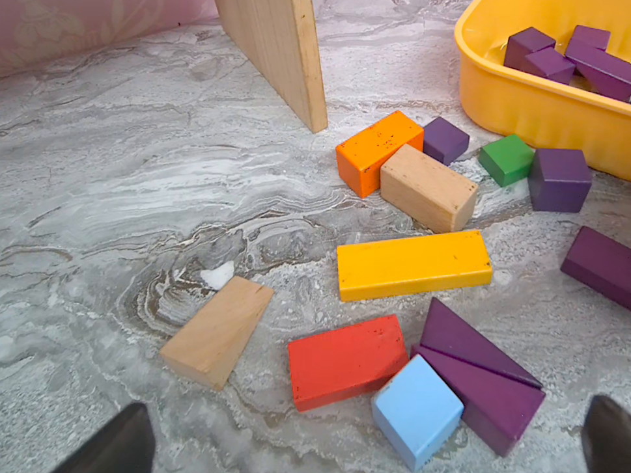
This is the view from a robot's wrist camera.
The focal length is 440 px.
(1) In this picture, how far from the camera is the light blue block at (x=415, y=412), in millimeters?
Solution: 203 mm
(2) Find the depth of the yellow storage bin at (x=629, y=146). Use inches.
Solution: 10.0 in
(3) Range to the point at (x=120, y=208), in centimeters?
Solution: 33.8 cm
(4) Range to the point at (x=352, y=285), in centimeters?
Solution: 26.0 cm
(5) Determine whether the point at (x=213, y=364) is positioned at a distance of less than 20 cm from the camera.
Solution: no
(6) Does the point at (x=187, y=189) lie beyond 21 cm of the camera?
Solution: yes
